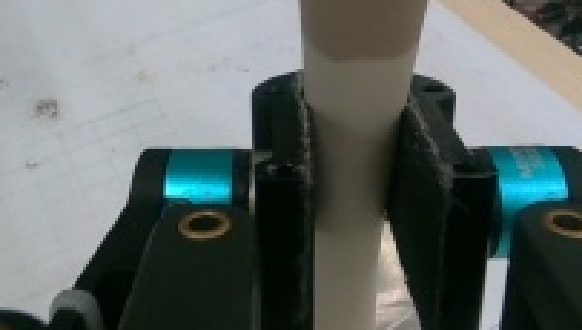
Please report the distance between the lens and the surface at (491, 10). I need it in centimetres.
Roughly 56.4 cm.
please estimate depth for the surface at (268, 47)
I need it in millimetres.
Somewhere near 505 mm.
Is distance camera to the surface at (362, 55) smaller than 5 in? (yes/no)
yes
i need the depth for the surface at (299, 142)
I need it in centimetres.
Approximately 8.2 cm.
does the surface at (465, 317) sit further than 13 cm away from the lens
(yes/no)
no
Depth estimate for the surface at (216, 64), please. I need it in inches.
Roughly 19.3 in.
